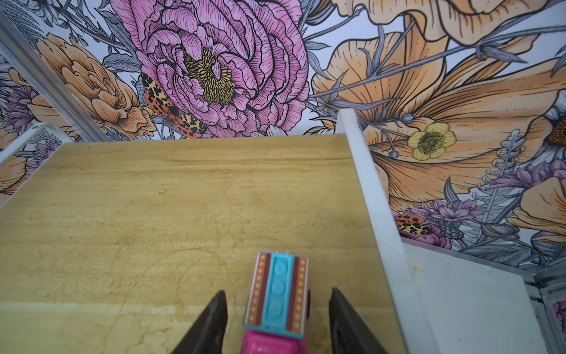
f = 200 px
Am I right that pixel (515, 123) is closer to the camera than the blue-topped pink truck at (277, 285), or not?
nope
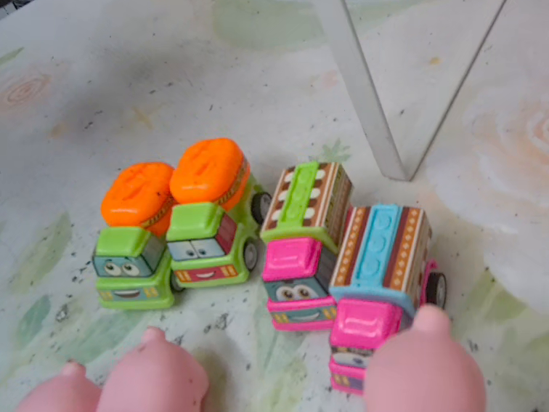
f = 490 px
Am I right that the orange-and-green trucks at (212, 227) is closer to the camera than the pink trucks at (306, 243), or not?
nope
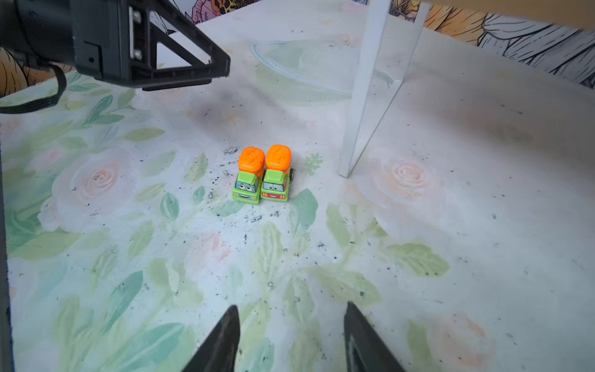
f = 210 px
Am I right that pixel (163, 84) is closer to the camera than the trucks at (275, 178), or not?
yep
